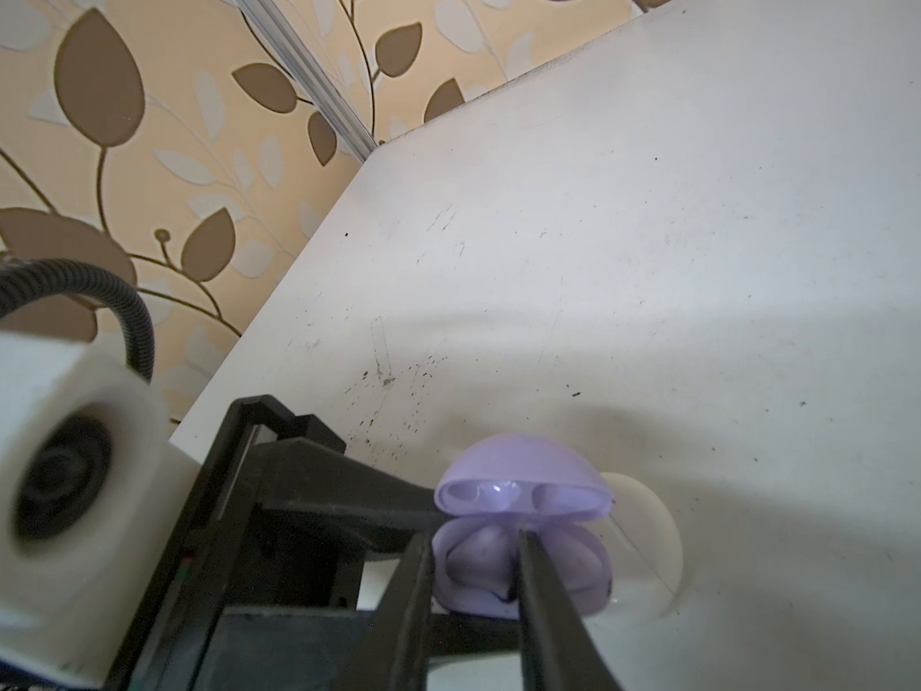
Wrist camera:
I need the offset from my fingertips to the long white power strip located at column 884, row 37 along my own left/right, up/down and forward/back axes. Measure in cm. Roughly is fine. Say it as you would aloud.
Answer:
No long white power strip in this image
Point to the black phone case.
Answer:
Black phone case not visible
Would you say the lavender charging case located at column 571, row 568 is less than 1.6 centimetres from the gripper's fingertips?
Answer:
No
